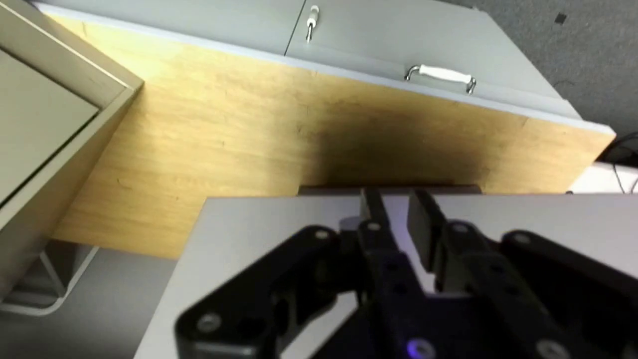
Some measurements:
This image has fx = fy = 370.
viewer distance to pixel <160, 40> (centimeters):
58.6
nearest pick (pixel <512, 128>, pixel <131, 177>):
pixel <512, 128>
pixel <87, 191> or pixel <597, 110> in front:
pixel <87, 191>
